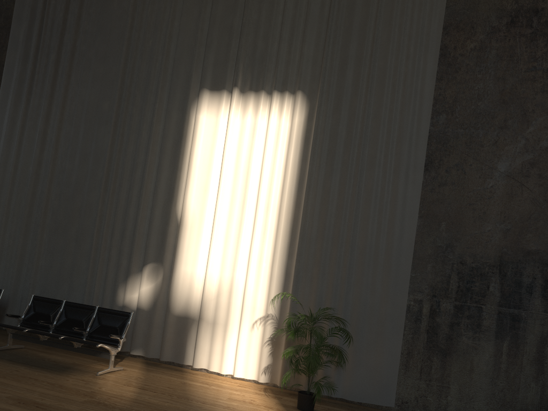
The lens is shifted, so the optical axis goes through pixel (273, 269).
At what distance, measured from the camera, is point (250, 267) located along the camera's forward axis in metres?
7.06

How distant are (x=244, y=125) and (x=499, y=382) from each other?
16.9 feet

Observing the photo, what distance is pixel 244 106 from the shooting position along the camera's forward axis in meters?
7.33

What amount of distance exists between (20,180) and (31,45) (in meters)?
2.58

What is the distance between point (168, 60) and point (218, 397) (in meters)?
5.50

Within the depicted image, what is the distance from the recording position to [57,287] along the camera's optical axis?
8.07 metres

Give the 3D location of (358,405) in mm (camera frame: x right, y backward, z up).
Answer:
(1192, -6608, -1922)

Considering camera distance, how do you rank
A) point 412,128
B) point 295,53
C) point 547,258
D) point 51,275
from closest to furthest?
point 547,258, point 412,128, point 295,53, point 51,275

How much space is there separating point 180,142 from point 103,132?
152 cm

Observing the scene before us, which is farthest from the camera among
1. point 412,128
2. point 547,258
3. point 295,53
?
point 295,53

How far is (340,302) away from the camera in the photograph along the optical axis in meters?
6.67

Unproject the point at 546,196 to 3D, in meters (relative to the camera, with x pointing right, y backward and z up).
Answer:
(3.58, -6.17, 0.95)

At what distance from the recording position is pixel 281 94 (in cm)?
716

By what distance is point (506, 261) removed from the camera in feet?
20.5

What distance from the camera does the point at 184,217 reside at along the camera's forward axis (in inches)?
292

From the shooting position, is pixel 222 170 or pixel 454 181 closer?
pixel 454 181

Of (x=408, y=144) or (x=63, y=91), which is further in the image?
(x=63, y=91)

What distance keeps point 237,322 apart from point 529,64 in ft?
17.8

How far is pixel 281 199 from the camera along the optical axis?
7.03m

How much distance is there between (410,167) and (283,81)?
7.76 ft

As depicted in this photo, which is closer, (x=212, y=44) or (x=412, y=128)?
(x=412, y=128)

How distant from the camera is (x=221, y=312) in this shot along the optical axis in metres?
7.18

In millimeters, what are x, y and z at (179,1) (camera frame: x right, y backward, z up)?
(-1574, -7835, 4452)
